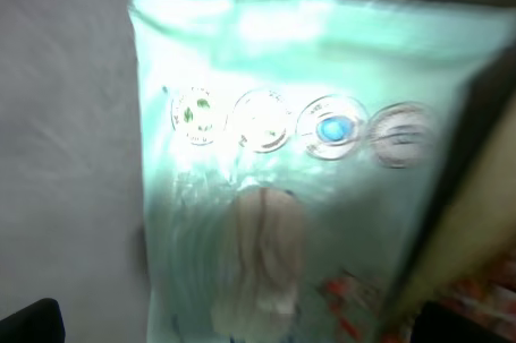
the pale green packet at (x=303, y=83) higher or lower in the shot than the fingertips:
higher
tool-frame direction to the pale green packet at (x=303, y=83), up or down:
up
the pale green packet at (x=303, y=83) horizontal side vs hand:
right
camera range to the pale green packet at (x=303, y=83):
8.4 centimeters
